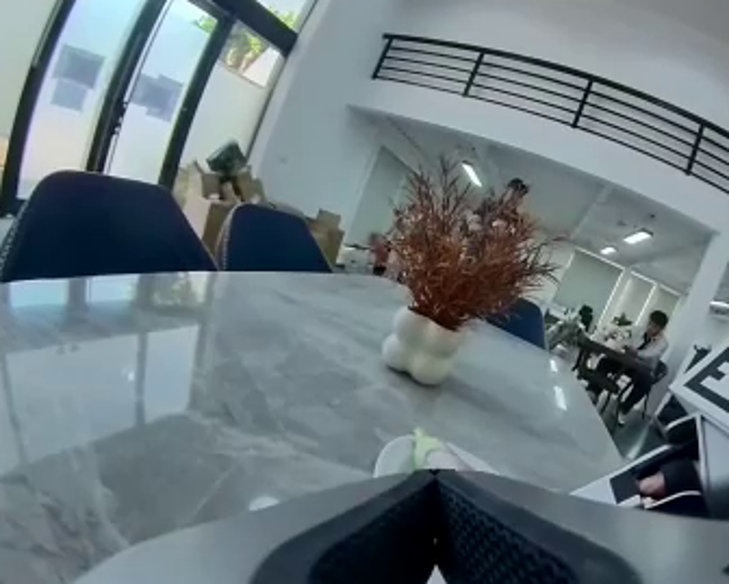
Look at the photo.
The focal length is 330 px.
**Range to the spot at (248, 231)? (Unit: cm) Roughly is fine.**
135 centimeters

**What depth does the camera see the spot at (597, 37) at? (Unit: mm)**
5365 millimeters

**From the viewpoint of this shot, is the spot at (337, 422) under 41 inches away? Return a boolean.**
true

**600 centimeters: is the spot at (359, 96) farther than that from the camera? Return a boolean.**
true

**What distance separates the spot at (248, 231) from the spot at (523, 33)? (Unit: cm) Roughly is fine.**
883 centimeters

